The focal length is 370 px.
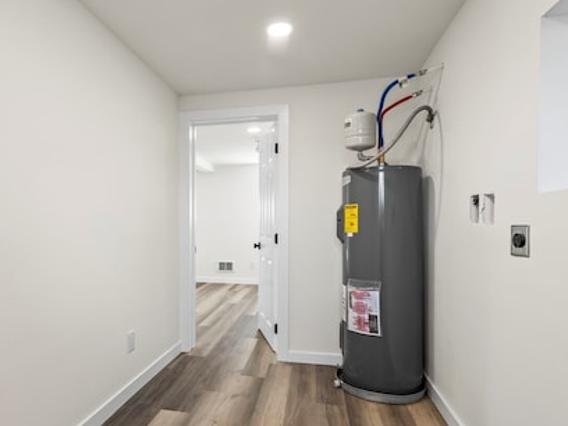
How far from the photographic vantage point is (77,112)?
178 centimetres

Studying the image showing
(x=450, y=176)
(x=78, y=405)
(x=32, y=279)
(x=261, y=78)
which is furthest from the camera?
(x=261, y=78)

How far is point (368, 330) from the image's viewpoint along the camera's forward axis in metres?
2.54

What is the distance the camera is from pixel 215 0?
6.21 feet

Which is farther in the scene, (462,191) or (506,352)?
(462,191)

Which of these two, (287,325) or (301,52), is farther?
(287,325)

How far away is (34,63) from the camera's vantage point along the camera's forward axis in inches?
58.0

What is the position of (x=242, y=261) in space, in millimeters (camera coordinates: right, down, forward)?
(-850, 935, 7124)

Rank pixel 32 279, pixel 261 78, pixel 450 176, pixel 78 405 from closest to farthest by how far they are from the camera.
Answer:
pixel 32 279
pixel 78 405
pixel 450 176
pixel 261 78

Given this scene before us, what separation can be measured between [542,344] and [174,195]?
101 inches

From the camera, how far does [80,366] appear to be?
5.85 ft

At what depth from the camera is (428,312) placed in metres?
2.65

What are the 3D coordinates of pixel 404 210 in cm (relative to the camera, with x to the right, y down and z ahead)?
(75, -1, 253)

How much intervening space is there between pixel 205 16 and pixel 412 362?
2.47 m

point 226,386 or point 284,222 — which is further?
point 284,222

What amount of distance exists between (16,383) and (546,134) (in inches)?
86.9

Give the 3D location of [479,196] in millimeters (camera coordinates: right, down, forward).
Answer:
(893, -75, 1889)

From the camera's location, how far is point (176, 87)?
3.04 meters

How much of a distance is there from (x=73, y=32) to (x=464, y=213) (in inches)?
87.5

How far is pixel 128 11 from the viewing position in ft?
6.31

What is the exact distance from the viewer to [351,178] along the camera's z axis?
2652mm

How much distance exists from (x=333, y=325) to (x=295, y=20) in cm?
228

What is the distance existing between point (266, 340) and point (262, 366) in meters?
0.66
